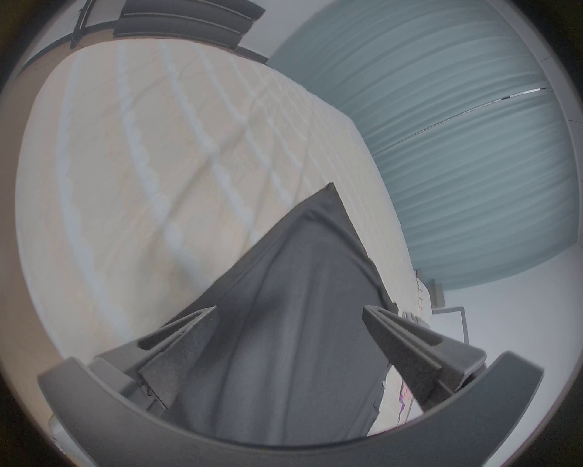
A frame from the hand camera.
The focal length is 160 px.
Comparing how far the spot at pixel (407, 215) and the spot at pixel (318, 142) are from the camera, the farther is the spot at pixel (407, 215).
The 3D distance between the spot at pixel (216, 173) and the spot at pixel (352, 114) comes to 158.5 centimetres.
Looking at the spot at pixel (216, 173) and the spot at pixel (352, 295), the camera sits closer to the spot at pixel (216, 173).
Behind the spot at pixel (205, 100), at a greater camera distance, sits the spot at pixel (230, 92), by 3.7 centimetres.
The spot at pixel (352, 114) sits 117.7 centimetres from the camera.
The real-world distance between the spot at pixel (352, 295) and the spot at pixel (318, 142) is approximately 36.8 centimetres.
